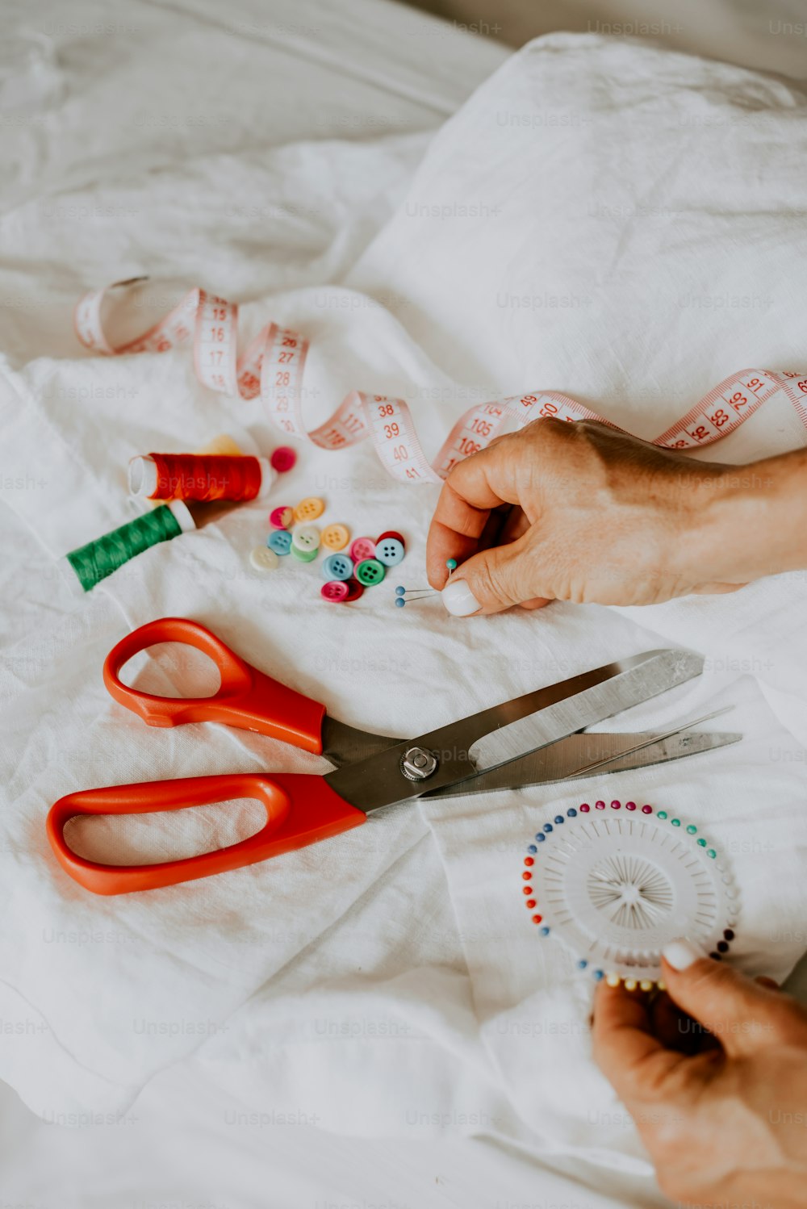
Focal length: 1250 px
larger in reality the pair of scissors or the red thread spool at (x=199, y=476): the pair of scissors
the red thread spool at (x=199, y=476) aperture needed: 2 centimeters
greater camera distance (the green thread spool at (x=128, y=541), the orange scissor handle at (x=279, y=833)): the green thread spool
